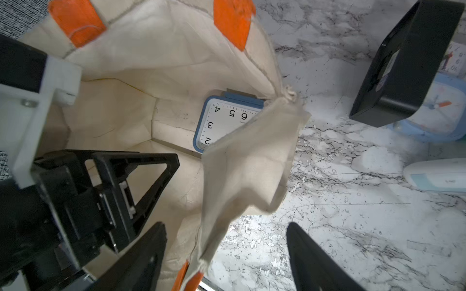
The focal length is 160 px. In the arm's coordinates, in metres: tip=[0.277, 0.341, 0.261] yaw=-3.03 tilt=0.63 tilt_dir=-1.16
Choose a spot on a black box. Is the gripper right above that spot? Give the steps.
Black box: pixel (403, 62)
Where the gripper would land: (253, 185)
Offset right in the image ≈ 0.198 m
Offset up in the image ≈ 0.158 m
Image right, in the arm's axes = (cos(yaw), sin(yaw)) = (cos(-3.03), sin(-3.03)) = (-0.994, -0.111)
Image up, in the arm's axes = (-sin(yaw), cos(yaw)) = (0.111, -0.994)
Move = offset right × image right + offset up × image up = 0.198 × (-0.994, -0.111) + 0.158 × (0.111, -0.994) = (-0.179, -0.179) m
Target = tip + move = (0.277, 0.341) + (-0.179, -0.179) = (0.098, 0.162) m
Distance to move = √((-0.179)² + (-0.179)²) = 0.253 m
Lined up (within 0.02 m)? 0.253 ≥ 0.02, so no
